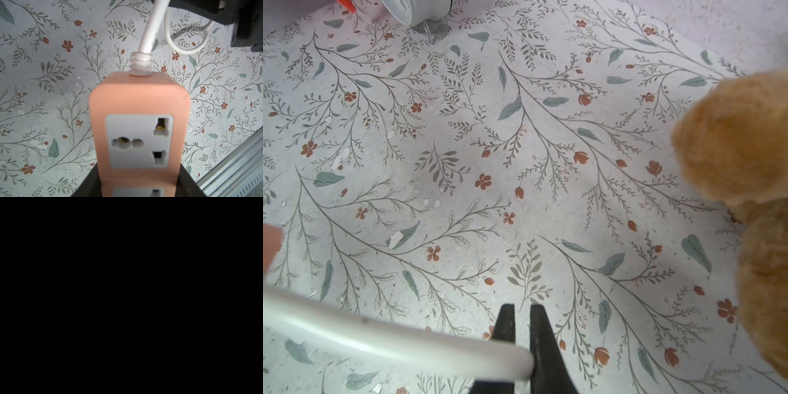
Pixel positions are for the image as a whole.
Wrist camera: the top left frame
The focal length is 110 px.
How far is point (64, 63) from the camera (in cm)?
17.9
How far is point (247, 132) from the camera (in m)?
0.279
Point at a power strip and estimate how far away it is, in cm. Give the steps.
Position in the image: (139, 104)
Opposite edges: (93, 134), (185, 134)
Size in pixels = 185 − 93 = 92 px
Actual size ≈ 4.8 cm
Depth = focal length × actual size / size in pixels = 110 × 4.8 / 92 = 5.7 cm
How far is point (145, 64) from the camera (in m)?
0.064
